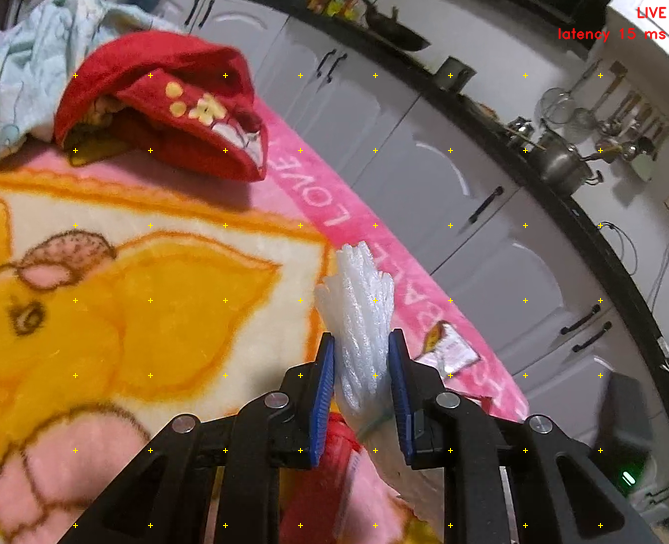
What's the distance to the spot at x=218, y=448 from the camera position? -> 2.5 inches
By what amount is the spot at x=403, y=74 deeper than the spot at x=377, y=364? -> 25.8 inches
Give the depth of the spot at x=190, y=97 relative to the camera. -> 7.8 inches
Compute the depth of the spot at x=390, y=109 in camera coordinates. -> 32.9 inches
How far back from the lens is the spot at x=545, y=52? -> 31.8 inches
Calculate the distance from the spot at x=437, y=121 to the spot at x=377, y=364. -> 32.3 inches
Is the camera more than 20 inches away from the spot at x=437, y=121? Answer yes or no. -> yes
